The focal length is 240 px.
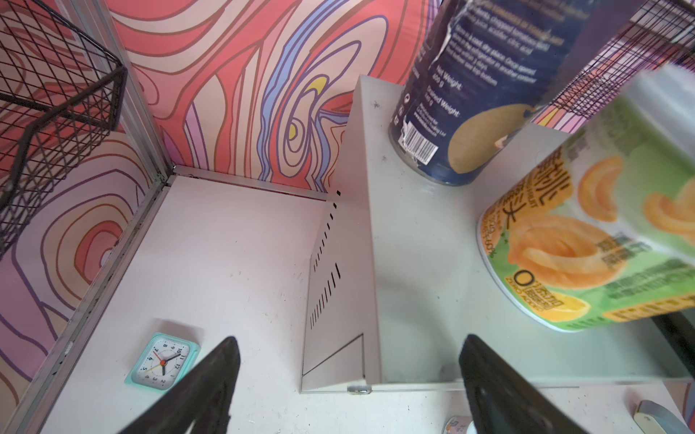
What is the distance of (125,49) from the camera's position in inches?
14.60

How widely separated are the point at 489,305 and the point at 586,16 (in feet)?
0.376

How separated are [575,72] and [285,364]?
1.447ft

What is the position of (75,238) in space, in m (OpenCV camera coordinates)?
(-0.419, 0.036, 0.370)

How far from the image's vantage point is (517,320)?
0.119 metres

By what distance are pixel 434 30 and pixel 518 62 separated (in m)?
0.045

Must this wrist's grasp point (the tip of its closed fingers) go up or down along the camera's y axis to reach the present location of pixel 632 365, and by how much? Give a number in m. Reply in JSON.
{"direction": "down", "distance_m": 0.021}

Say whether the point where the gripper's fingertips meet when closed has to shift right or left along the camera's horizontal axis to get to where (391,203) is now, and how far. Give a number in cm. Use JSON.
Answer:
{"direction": "right", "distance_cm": 2.5}

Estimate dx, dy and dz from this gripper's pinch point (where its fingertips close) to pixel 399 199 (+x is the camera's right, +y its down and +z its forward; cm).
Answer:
(2.9, -5.8, 4.7)

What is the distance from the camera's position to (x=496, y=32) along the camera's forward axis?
0.327ft

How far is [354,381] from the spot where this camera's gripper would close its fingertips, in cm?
4.0

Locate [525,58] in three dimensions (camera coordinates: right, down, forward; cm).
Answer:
(7.2, -5.9, 9.9)

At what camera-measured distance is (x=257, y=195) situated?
1.758ft

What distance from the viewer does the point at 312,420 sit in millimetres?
353

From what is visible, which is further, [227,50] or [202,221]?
[202,221]

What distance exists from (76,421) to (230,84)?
0.476 metres

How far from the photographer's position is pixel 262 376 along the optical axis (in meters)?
0.367

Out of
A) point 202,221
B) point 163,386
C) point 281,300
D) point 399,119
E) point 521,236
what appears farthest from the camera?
point 202,221

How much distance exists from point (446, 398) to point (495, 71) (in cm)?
48.0

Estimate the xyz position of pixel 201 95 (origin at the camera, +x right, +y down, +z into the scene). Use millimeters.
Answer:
(-262, -193, 427)

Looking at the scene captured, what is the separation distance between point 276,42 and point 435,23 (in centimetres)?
32.8

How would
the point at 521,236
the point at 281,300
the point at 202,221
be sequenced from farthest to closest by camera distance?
the point at 202,221 > the point at 281,300 > the point at 521,236

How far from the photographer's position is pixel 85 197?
14.93 inches

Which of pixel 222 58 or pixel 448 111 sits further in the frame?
pixel 222 58

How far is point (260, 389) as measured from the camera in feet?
1.172

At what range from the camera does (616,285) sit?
0.089 metres

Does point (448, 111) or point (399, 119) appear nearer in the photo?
point (448, 111)
